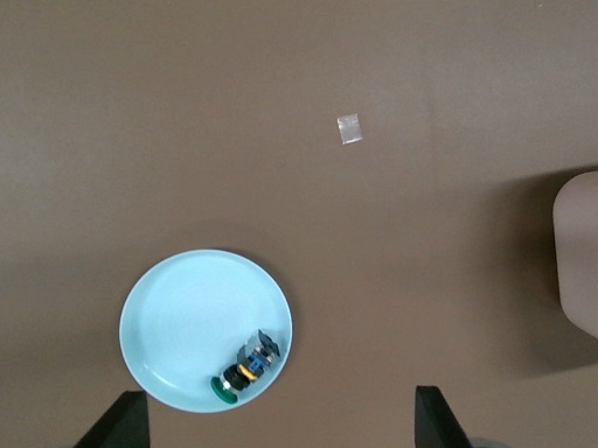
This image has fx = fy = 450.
Operator: How much distance separates the camera from pixel (405,33)?
Robot: 0.498 m
Operator: Determine whether the blue plate at (175,327) is located at a distance greater than 0.2 m from the camera. Reply YES or NO.
Robot: YES
Operator: How far do you reckon pixel (581,364) is from the blue plate at (175,327)?
Robot: 0.508 m
Operator: What is the distance between the camera and pixel (551,139)?
Robot: 0.527 m
